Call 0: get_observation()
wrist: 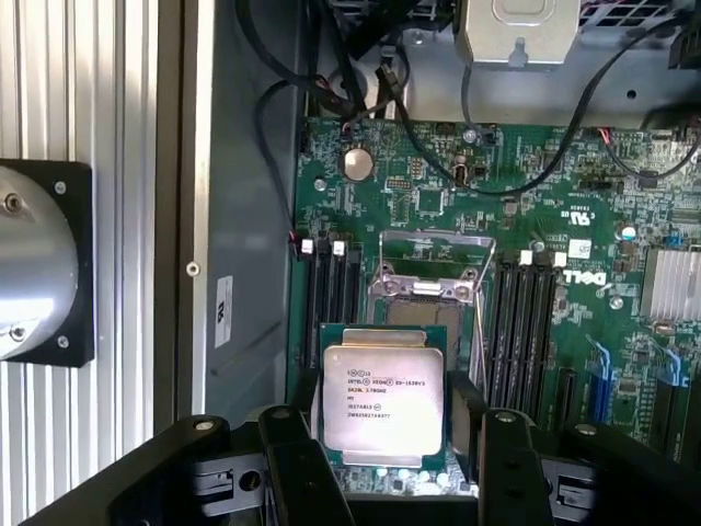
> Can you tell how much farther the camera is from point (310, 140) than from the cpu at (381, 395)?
~0.142 m
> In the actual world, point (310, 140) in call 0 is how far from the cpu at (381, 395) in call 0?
~0.193 m
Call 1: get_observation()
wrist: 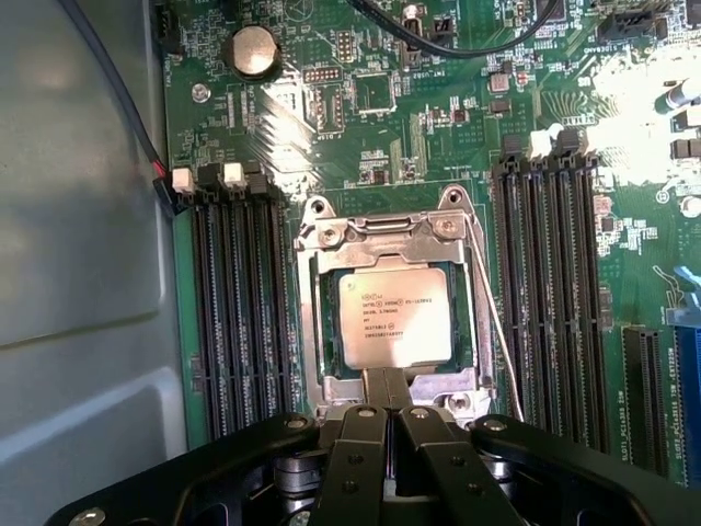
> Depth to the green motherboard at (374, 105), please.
~0.177 m
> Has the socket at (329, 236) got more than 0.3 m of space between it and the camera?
no
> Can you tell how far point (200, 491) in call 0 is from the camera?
~0.096 m
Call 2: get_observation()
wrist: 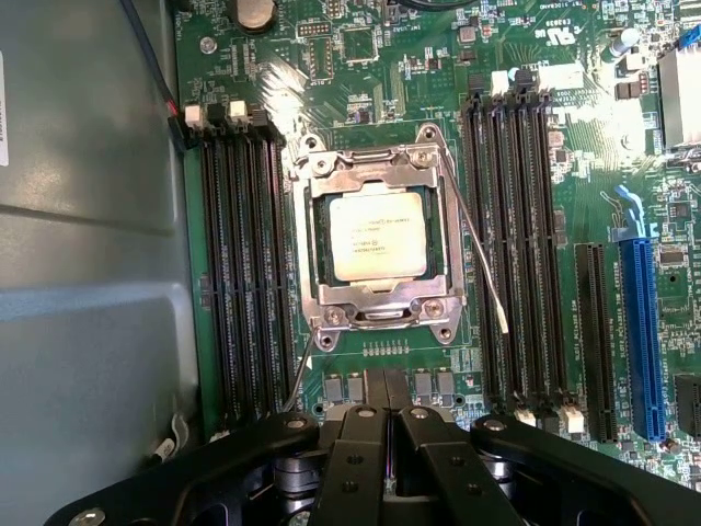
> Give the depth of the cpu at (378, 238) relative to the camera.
~0.195 m
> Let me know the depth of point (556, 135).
~0.197 m
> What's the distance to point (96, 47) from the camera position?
~0.150 m
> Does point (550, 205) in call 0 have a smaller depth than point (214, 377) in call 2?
no
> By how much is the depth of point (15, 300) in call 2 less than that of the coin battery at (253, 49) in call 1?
0.066 m
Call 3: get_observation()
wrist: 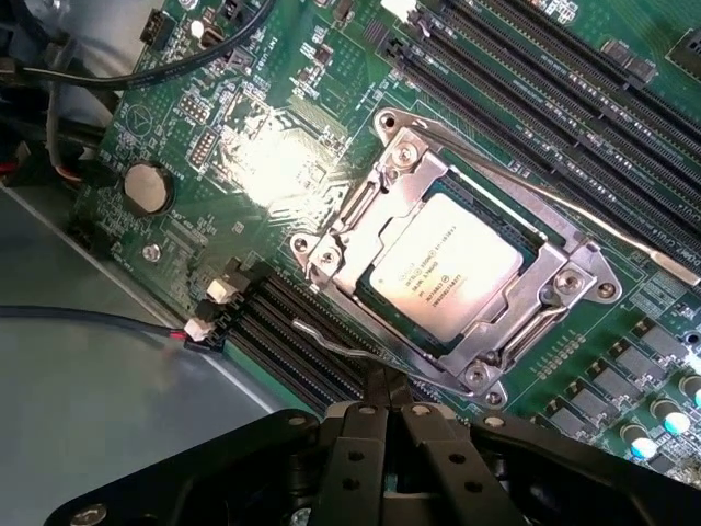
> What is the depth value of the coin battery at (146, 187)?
~0.175 m
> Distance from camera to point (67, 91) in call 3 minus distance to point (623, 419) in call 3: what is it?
~0.044 m
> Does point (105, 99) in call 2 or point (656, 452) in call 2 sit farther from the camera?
point (656, 452) in call 2
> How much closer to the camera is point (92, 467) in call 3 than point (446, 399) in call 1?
0.046 m
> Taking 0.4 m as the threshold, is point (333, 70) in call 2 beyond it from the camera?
no
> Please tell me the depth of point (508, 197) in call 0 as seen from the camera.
~0.275 m
